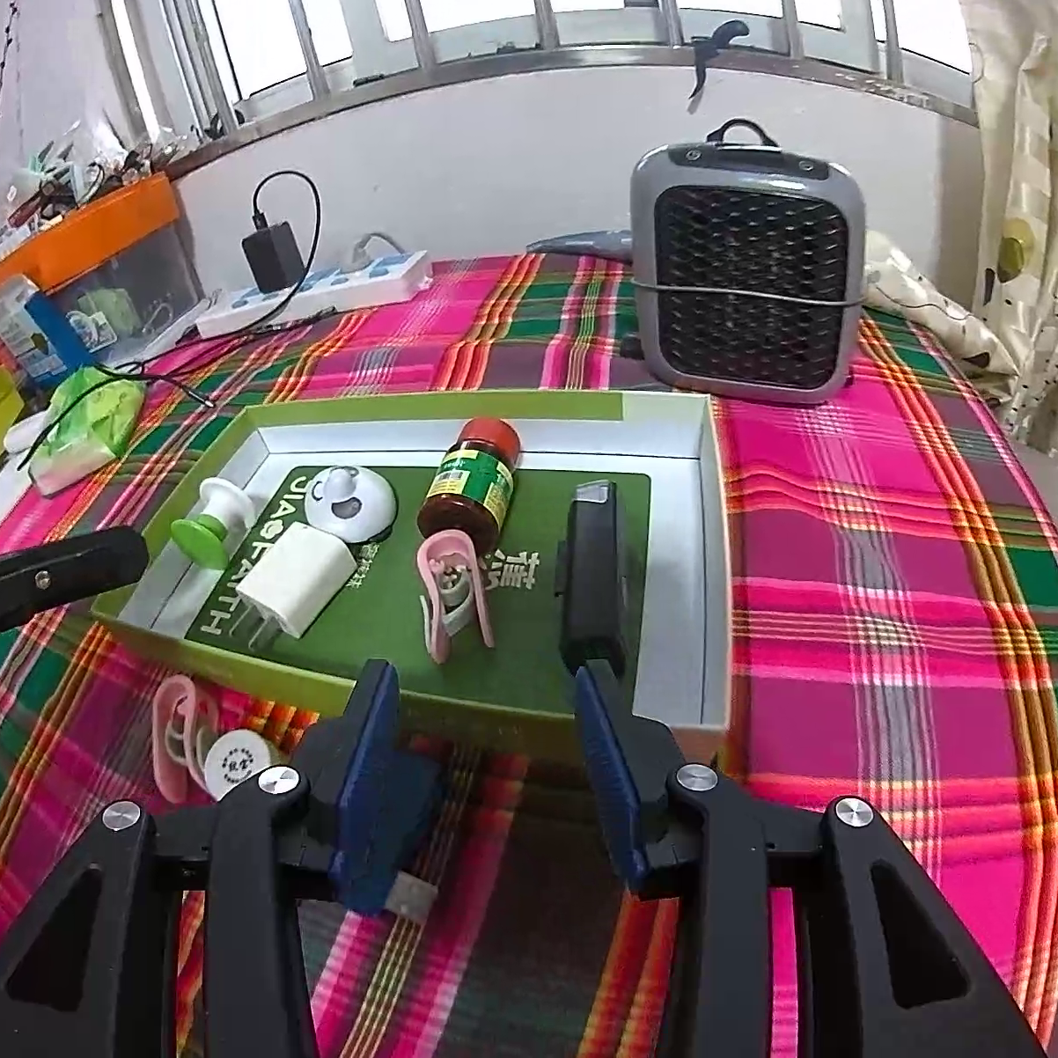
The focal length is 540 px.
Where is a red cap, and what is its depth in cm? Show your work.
Position in the image: (492, 431)
Opposite edges: (466, 425), (521, 450)
Size in the image = √((521 − 466)² + (450 − 425)²) = 60 px
Physical size ≈ 2.5 cm
Depth = focal length × physical size / size in the image = 540 × 2.5 / 60 = 22.5 cm
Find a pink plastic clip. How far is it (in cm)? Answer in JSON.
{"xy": [443, 550], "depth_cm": 20.0}
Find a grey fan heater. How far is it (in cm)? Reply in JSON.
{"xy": [746, 240], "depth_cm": 19.2}
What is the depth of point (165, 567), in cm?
22.6
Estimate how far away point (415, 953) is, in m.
0.12
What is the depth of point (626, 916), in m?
0.12
